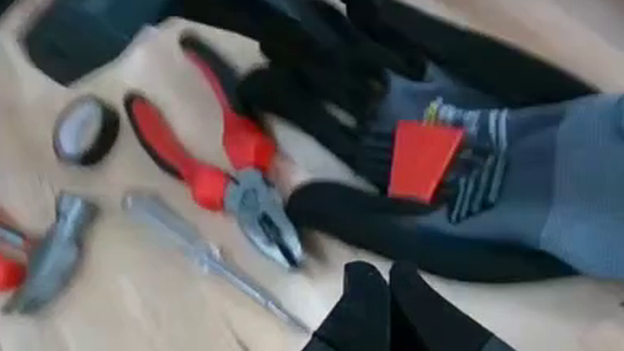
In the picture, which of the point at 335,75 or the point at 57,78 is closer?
the point at 57,78

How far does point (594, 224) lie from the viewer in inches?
6.66

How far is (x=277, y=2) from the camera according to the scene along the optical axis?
7.81 inches

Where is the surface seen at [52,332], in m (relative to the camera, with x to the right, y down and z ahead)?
(-0.145, 0.088, 0.295)

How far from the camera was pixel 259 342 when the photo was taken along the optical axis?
0.232 m

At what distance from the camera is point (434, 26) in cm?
22.8

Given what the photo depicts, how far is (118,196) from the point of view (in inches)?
12.09

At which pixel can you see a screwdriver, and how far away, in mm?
(202,251), 261 mm

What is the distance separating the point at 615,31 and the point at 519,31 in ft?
0.121

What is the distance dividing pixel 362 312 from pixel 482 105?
153 mm

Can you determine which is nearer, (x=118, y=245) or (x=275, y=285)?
(x=275, y=285)

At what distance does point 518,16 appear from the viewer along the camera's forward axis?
0.741 feet

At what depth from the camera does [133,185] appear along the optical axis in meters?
0.304

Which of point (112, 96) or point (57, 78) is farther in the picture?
point (112, 96)

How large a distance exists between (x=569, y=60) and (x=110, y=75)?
273 mm

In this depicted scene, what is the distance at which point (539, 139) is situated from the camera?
18.9 cm

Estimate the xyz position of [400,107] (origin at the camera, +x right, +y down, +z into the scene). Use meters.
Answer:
(0.038, -0.029, 0.228)

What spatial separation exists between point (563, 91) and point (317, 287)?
127 mm
